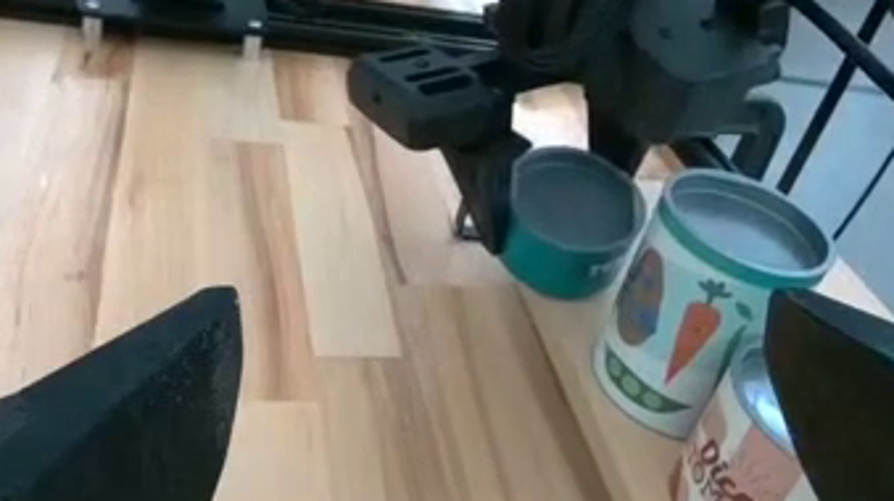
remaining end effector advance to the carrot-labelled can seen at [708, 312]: 16.4 centimeters
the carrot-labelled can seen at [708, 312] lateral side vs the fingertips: right
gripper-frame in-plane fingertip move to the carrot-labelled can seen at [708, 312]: right: 8.3 centimeters, then down: 9.4 centimeters
